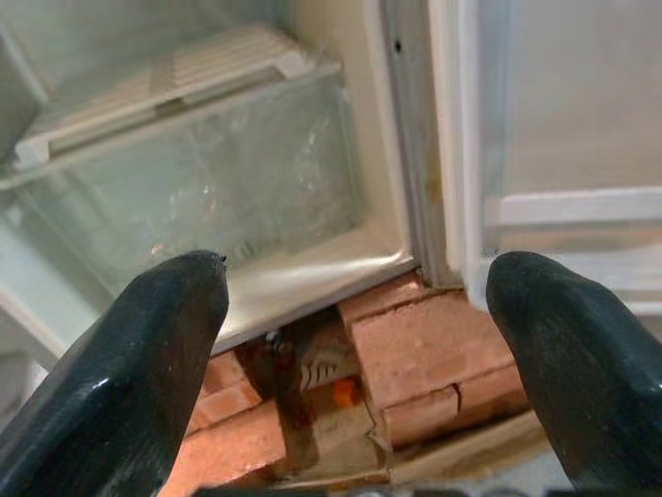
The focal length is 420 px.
Give me the range from the camera to the spot at pixel (x=589, y=194). 0.31 metres
Between the spot at pixel (x=478, y=448) and the spot at pixel (x=103, y=192), which is at greater depth? the spot at pixel (x=478, y=448)
Is the camera more than 1 metre away from the spot at pixel (x=176, y=123)? (yes/no) no
Which sits further from the lens, the spot at pixel (x=120, y=212) or the spot at pixel (x=264, y=222)? the spot at pixel (x=264, y=222)
What's the depth to the spot at pixel (x=129, y=436)? 0.06 metres
If you stretched a string from the spot at pixel (x=478, y=448) straight to the spot at pixel (x=176, y=123), how long would it be? 0.52 metres
